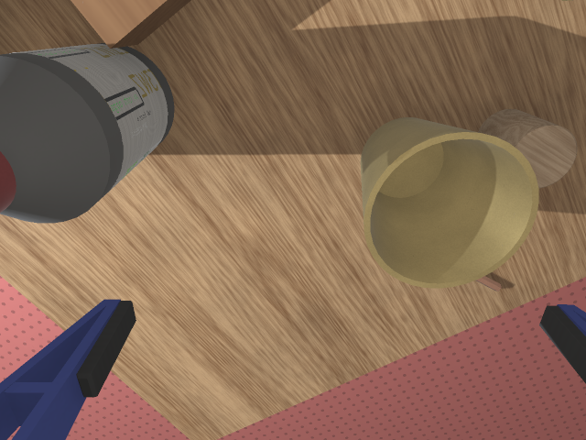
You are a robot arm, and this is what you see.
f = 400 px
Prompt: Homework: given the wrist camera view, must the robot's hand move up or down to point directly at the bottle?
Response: It's up.

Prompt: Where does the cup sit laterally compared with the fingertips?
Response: Best guess: 8.4cm to the right.

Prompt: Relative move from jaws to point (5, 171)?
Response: You'd move 9.9cm to the left, 0.9cm up and 5.6cm forward.

